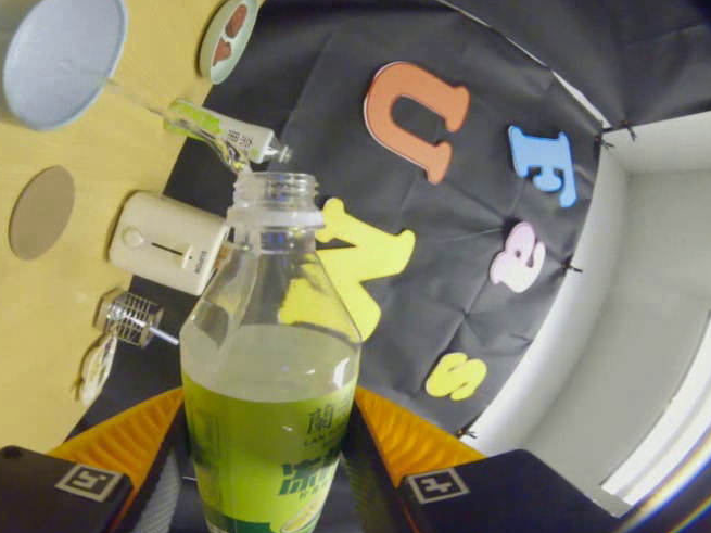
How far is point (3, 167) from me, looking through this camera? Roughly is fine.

16cm

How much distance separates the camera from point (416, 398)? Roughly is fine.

112cm

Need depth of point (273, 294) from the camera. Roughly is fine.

10cm

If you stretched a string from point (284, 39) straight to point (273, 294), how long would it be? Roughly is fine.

80cm

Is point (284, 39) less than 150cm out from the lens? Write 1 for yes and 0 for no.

1

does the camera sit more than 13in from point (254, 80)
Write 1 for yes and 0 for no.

1

